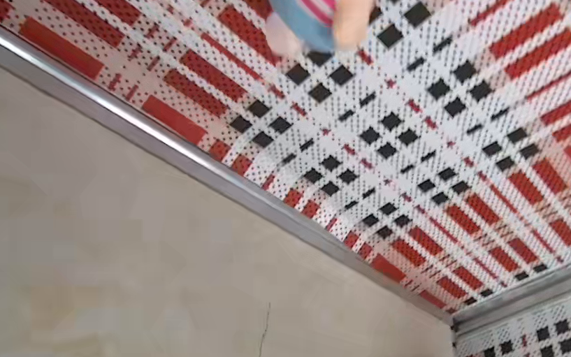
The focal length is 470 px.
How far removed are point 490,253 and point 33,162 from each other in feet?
1.881

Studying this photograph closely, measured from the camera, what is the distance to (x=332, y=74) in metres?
0.510

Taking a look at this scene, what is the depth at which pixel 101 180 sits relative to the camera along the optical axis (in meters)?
0.477

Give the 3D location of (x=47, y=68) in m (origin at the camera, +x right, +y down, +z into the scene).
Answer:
(-0.211, -0.091, 0.517)

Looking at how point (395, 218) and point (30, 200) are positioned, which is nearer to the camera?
point (30, 200)

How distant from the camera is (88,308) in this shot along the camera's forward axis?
1.351 feet

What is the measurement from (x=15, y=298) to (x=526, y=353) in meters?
0.672

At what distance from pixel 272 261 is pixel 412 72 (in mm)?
252

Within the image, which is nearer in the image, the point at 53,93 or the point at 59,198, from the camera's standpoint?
the point at 59,198

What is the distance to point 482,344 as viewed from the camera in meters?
0.753

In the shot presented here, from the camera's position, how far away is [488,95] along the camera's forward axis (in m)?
0.488

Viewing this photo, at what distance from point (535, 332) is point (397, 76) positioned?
1.572 ft

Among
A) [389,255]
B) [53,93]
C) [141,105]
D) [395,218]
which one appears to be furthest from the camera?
[389,255]

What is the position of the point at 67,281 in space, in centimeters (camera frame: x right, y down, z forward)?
(-16.3, 7.9, 41.3)

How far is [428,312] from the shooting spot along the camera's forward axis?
728 mm

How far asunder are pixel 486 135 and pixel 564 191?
0.150 meters

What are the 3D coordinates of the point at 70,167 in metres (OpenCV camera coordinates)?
(-0.176, -0.005, 0.465)

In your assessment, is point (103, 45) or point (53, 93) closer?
point (53, 93)

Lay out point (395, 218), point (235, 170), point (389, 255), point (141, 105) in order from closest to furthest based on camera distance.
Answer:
point (141, 105) < point (235, 170) < point (395, 218) < point (389, 255)

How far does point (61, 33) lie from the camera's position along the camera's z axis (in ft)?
1.743

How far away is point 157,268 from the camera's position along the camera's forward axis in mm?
466

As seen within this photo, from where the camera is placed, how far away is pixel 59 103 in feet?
1.612

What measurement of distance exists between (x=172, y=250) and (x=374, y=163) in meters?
0.257
